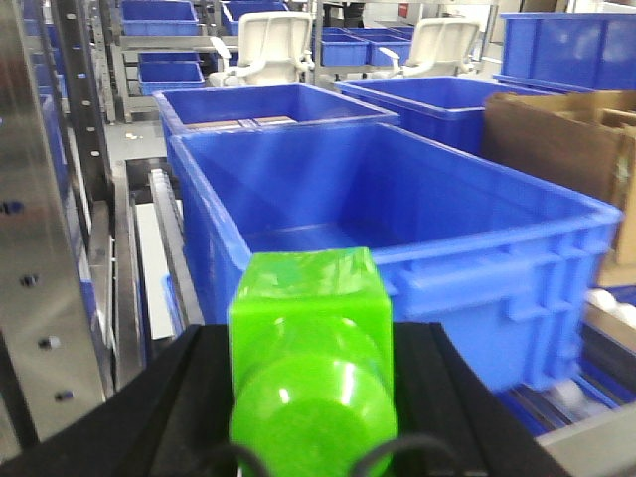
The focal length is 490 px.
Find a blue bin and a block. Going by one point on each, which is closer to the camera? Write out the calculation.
Blue bin: pixel (497, 262), depth ≈ 35.3 cm
Block: pixel (309, 299), depth ≈ 9.8 cm
Compare the depths: 9.8 < 35.3
Closer to the camera: block
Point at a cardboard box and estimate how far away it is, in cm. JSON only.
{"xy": [556, 149], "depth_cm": 65.7}
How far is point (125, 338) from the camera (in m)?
0.50
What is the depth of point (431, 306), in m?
0.34
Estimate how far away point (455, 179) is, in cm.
58.0
